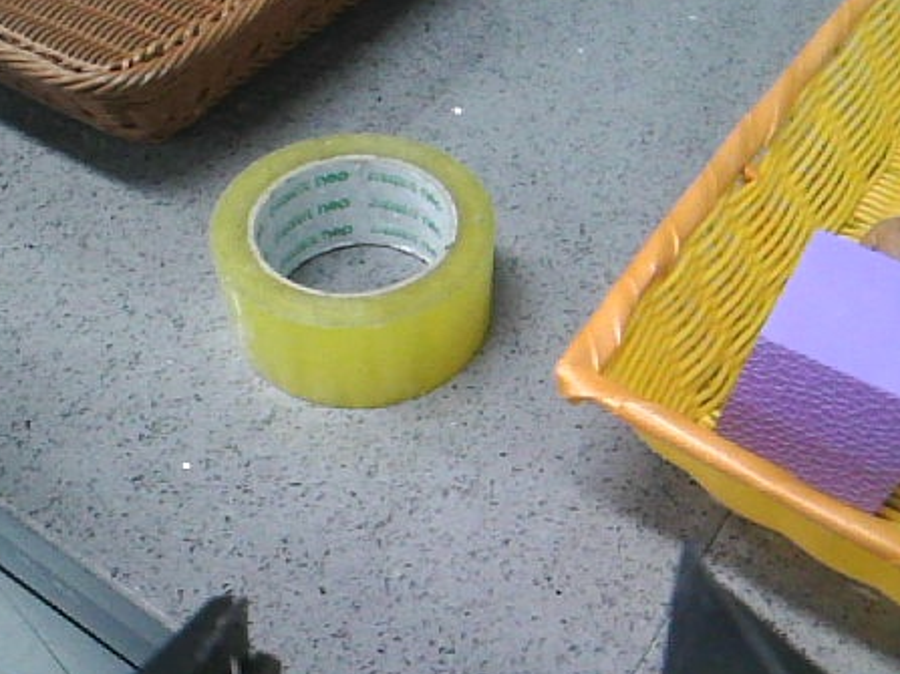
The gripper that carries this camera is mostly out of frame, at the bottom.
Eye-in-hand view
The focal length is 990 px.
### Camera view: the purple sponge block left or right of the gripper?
right

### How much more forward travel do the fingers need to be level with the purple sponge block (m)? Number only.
0.188

